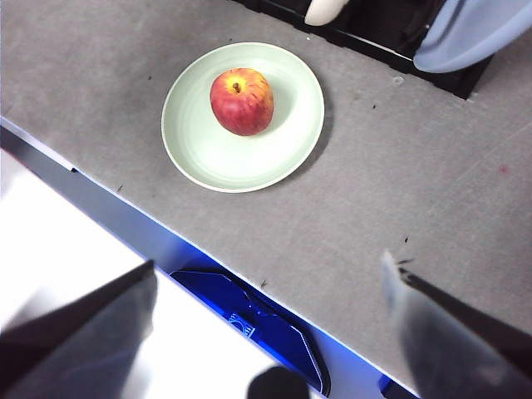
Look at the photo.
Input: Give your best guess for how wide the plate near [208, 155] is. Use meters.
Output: 0.198 m
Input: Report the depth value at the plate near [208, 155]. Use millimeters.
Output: 462 mm
